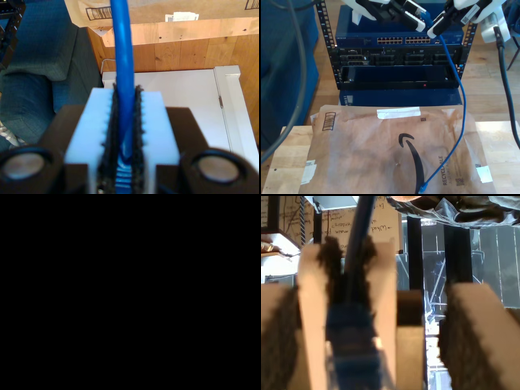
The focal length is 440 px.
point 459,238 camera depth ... 7.6 ft.
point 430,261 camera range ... 8.3 ft.
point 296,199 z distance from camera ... 6.5 ft.
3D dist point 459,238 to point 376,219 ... 1.6 ft.
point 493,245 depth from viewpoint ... 9.8 ft.
